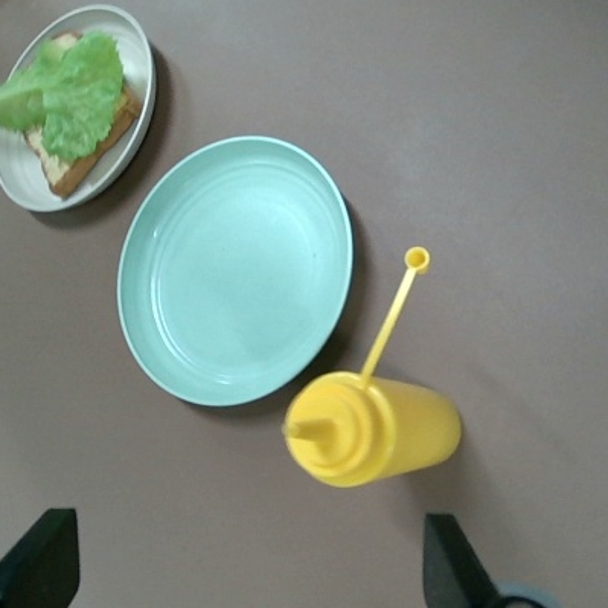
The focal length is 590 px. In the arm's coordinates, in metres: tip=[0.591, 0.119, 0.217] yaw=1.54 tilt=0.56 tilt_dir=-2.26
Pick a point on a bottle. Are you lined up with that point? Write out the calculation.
Bottle: pixel (375, 427)
Spot straight below the gripper: (435, 475)
Offset right in the picture ~ 0.010 m (as if seen from straight overhead; perspective puts the point's pixel left of the landing spot)
Offset up in the picture ~ 0.027 m
Picture right, in the arm's axes = (cos(yaw), sin(yaw)) = (cos(1.54), sin(1.54)) = (0.031, 1.000)
Picture up, in the arm's axes = (-sin(yaw), cos(yaw)) = (-1.000, 0.031)
Move = offset right * picture right + offset up * picture up = 0.010 * (0.031, 1.000) + 0.027 * (-1.000, 0.031) = (-0.027, 0.011) m
Goal = tip + move = (0.591, 0.119) + (-0.027, 0.011) = (0.564, 0.130) m
Distance to move = sqrt((-0.027)**2 + 0.011**2) = 0.029 m
Lined up (within 0.02 m)? 0.029 >= 0.02, so no
